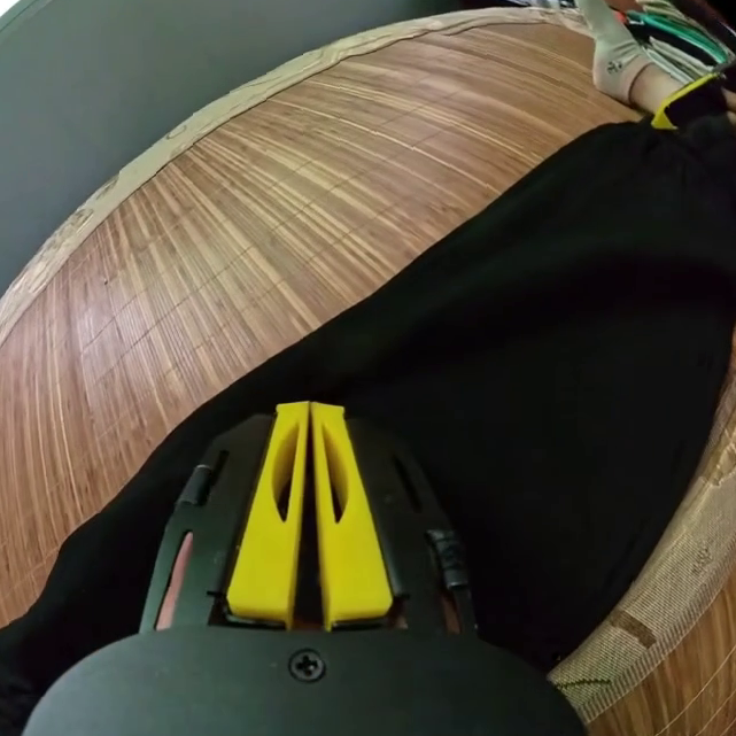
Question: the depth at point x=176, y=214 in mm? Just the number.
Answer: 356

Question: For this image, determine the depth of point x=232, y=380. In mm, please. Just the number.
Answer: 235

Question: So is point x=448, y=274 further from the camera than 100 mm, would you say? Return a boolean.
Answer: true

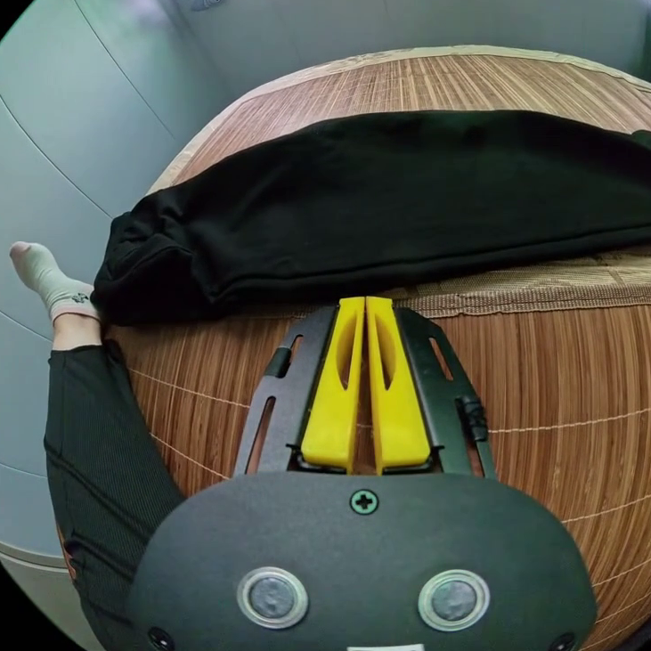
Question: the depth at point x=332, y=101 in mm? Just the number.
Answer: 412

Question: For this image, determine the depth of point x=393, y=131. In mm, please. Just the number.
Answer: 233

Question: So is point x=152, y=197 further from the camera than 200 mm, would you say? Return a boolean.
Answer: true

